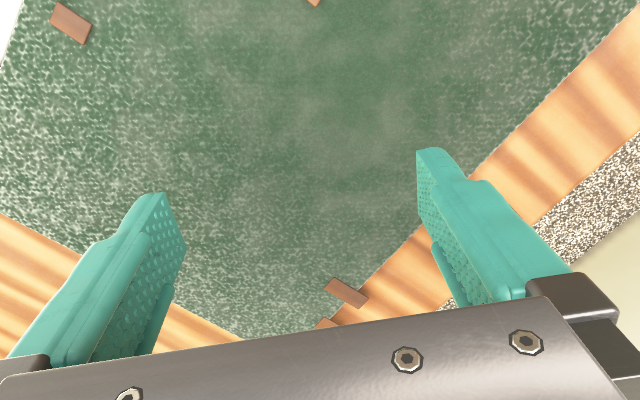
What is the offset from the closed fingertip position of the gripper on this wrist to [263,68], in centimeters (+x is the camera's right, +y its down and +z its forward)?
(-3.9, -11.3, 18.0)

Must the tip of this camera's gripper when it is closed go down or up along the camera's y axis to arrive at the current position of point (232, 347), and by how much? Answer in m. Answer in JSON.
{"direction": "down", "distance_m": 0.024}

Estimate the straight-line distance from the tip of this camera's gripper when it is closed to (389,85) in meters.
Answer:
0.22

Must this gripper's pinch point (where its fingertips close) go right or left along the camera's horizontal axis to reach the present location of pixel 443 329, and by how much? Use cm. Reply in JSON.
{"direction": "right", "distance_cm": 2.9}

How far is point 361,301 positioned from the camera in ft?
1.44

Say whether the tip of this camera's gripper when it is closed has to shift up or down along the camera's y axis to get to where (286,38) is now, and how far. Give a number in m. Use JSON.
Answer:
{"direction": "up", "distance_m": 0.134}

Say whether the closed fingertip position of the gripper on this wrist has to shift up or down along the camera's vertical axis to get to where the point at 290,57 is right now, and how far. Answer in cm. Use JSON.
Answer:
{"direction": "up", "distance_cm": 12.1}

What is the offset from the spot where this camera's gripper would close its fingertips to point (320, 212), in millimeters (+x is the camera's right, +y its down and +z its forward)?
(10, 12, 241)

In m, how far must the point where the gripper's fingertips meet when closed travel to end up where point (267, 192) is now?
0.24

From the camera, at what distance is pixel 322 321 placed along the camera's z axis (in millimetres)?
454

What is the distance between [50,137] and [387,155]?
31.5 centimetres

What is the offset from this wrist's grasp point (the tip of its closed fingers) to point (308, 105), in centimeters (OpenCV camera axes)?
(-0.1, -8.5, 19.4)

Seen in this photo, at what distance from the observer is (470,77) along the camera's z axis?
334mm

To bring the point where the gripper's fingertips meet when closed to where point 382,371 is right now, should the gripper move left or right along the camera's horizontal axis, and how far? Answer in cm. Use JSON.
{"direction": "right", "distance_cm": 1.9}

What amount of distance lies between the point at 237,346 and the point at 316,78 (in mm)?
300

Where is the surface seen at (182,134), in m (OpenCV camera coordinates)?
(-0.127, -0.060, 0.361)

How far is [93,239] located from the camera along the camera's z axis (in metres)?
0.41

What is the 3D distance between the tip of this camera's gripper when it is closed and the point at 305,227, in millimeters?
250

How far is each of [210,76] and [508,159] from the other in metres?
0.28

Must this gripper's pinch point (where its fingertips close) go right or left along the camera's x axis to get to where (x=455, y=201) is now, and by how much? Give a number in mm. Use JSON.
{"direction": "right", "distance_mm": 48}
